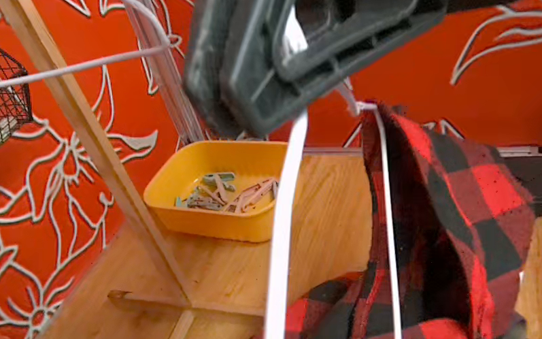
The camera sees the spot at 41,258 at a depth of 68.5 centimetres.
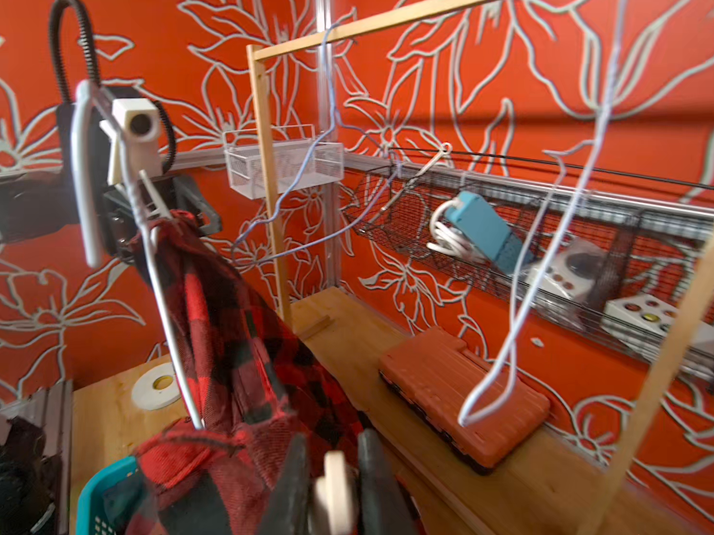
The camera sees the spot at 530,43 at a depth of 49.3 centimetres.
